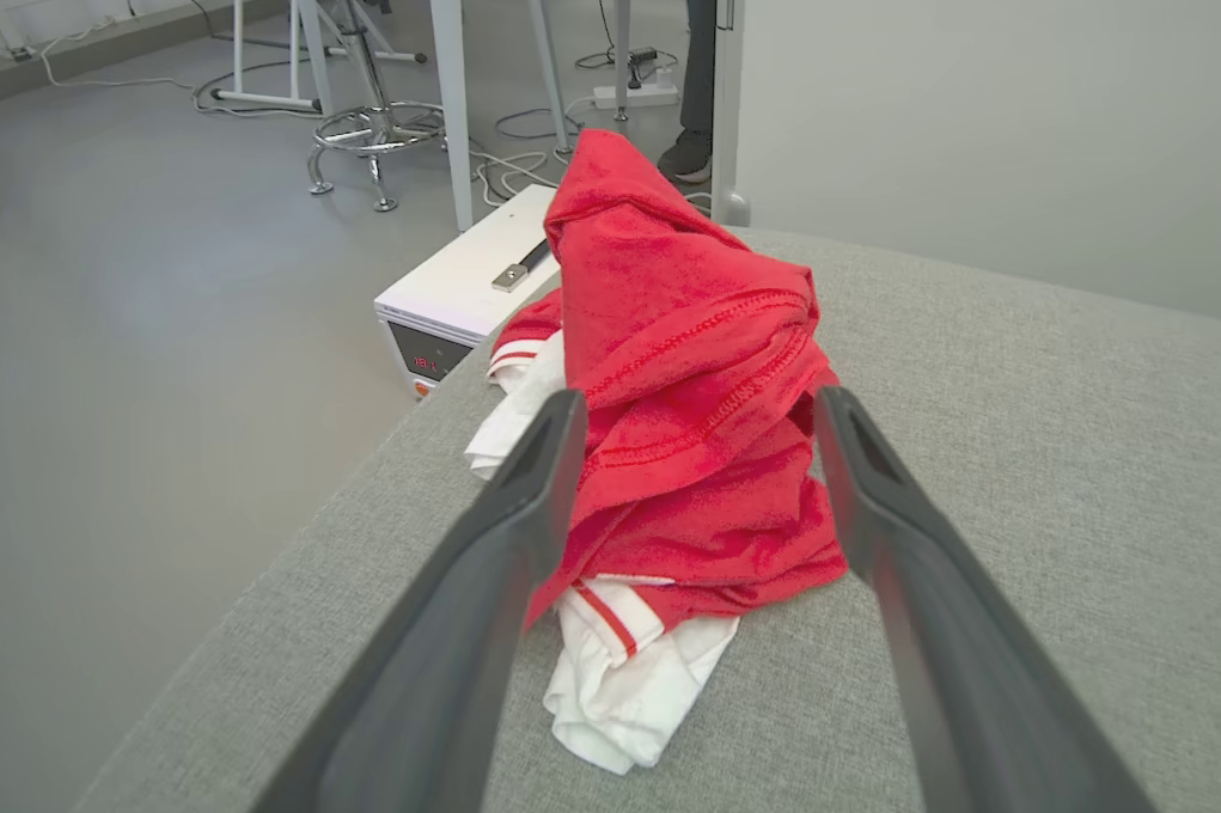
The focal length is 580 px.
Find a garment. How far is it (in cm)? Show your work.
Location: (681, 399)
Endpoints: (585, 131), (710, 675)
Size in the image = √((710 - 585)² + (675 - 131)²) = 558 px
Actual size ≈ 20.2 cm
Depth = focal length · actual size / size in the image = 580 · 20.2 / 558 = 21.0 cm
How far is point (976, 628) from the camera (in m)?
0.061
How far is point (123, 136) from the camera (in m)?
1.627
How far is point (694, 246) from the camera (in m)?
0.205
